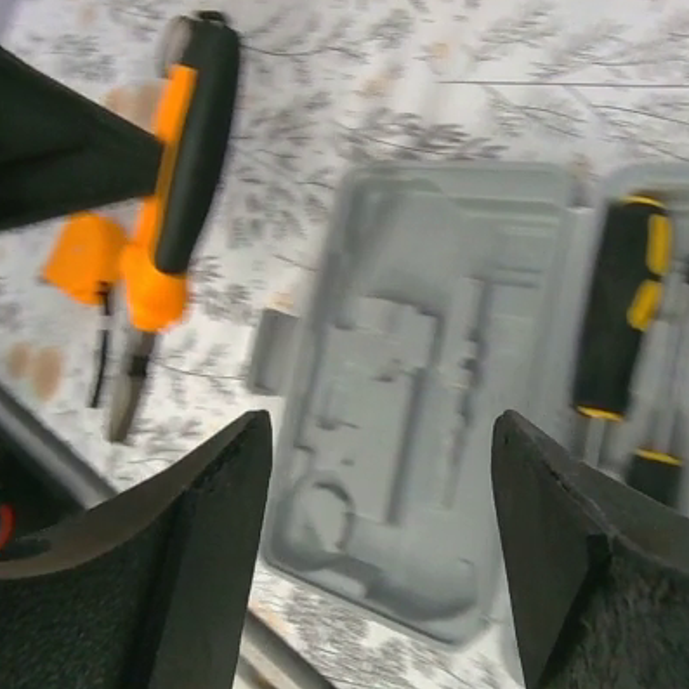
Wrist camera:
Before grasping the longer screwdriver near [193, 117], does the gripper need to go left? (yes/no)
Yes.

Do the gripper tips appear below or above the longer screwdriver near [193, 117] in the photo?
Below.

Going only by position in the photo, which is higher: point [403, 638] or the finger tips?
The finger tips.

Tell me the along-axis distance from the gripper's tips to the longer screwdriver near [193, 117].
4.3 inches.

